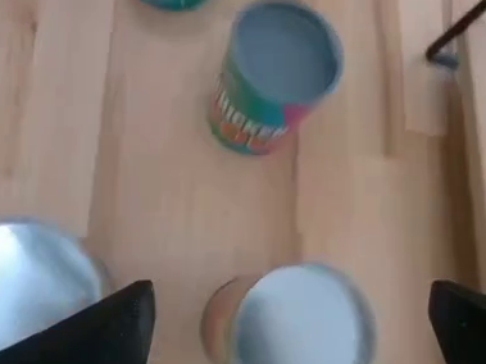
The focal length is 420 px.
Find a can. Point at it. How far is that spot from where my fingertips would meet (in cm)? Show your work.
Where the fingertips would meet: at (300, 295), depth ≈ 10.9 cm
Can: at (281, 72), depth ≈ 22.5 cm
Ahead = object depth - fingertip depth = 22.5 - 10.9 = 11.6 cm
Right of the fingertips ≈ 0.1 cm
Down from the fingertips ≈ -10.1 cm
Straight-line distance = sqrt(ahead^2 + right^2 + down^2) = sqrt(11.6^2 + 0.1^2 + (-10.1)^2) = 15.4 cm
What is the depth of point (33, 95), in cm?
26.1
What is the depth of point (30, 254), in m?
0.16
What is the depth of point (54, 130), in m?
0.26
